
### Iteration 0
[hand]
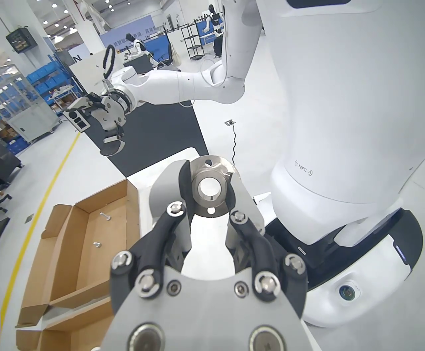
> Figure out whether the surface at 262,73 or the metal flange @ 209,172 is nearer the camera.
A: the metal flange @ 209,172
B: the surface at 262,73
A: the metal flange @ 209,172
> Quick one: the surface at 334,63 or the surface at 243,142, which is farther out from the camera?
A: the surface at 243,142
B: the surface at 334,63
A: the surface at 243,142
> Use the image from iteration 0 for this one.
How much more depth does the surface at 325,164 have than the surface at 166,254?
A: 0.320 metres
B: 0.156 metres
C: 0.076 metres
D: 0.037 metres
B: 0.156 metres
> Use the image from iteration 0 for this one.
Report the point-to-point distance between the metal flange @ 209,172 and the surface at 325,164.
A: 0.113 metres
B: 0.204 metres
B: 0.204 metres

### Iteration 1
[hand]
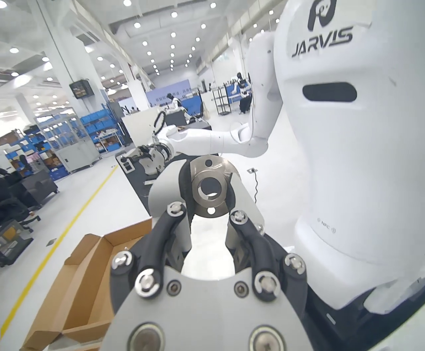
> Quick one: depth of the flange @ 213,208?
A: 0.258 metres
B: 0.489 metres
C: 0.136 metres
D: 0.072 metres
C: 0.136 metres
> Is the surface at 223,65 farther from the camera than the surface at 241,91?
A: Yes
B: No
A: Yes
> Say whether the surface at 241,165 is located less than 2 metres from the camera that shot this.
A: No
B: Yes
A: No
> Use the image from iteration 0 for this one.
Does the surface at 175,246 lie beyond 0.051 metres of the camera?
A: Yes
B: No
A: Yes
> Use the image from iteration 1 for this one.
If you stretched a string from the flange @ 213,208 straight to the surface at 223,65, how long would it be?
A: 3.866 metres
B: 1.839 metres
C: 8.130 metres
C: 8.130 metres
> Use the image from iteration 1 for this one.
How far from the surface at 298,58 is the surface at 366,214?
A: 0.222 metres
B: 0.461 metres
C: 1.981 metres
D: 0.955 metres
A: 0.222 metres
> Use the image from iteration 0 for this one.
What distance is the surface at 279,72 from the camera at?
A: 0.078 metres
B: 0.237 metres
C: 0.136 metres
B: 0.237 metres
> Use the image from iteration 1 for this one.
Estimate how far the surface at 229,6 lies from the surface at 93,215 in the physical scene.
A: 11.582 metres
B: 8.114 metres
B: 8.114 metres
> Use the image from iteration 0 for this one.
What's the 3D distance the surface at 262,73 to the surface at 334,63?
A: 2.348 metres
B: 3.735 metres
B: 3.735 metres
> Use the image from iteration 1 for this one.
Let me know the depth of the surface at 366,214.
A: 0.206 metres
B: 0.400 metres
A: 0.206 metres
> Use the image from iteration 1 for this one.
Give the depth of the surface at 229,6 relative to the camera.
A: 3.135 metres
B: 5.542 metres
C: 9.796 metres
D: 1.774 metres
B: 5.542 metres
